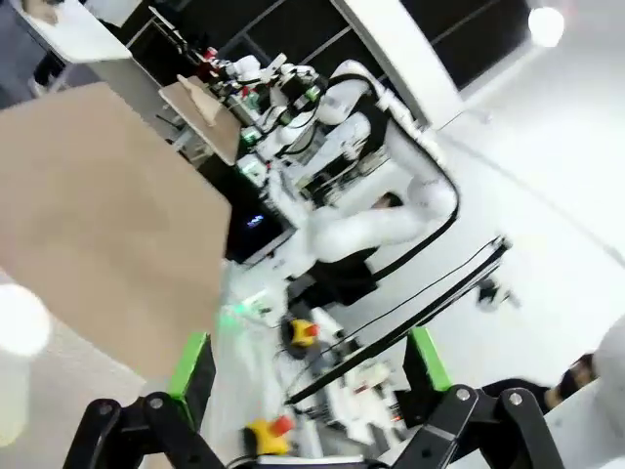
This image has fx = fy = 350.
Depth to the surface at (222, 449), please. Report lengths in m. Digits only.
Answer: 0.62
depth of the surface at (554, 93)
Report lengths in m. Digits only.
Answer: 3.28
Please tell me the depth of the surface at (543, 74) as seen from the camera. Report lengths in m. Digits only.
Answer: 3.58
